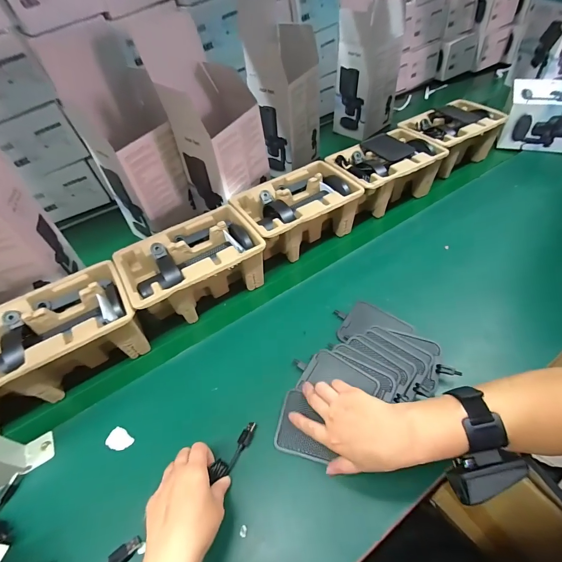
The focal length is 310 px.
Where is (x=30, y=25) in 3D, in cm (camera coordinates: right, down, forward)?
(-44.0, -44.8, 55.0)

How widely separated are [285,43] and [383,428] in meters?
0.832

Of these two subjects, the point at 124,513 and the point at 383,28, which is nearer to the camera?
the point at 124,513

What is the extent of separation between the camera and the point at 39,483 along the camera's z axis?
15.89 inches

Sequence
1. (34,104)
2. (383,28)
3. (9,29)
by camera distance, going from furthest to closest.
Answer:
1. (383,28)
2. (34,104)
3. (9,29)

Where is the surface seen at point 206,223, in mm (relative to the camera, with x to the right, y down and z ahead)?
(-139, -107, 587)

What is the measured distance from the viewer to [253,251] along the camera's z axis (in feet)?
1.709

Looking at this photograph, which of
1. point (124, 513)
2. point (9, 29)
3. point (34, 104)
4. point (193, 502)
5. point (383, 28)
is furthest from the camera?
point (383, 28)

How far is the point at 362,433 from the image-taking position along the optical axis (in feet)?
1.080

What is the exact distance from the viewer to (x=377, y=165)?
67.3 centimetres

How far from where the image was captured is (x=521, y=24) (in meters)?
1.203

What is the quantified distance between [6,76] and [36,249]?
0.363 meters

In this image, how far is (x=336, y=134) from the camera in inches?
39.31

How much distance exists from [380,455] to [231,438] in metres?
0.211

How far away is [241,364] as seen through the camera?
491 millimetres

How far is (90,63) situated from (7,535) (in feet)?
2.248

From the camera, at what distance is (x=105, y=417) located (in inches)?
17.65

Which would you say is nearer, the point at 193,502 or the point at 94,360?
the point at 193,502

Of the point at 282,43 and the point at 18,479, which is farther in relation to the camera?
the point at 282,43

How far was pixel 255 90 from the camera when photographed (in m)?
0.712

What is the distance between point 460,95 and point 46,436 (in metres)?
1.653

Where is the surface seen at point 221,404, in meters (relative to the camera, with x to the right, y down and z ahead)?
(-0.087, 0.181, 0.459)

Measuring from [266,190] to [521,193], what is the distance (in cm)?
58.6
